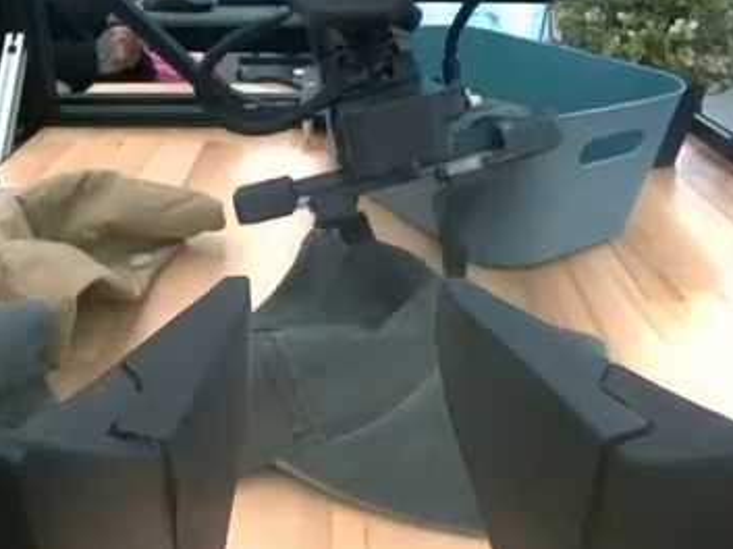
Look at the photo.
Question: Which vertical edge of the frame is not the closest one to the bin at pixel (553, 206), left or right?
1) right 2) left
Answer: 2

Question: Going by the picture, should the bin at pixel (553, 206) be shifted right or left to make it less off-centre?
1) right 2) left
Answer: 2

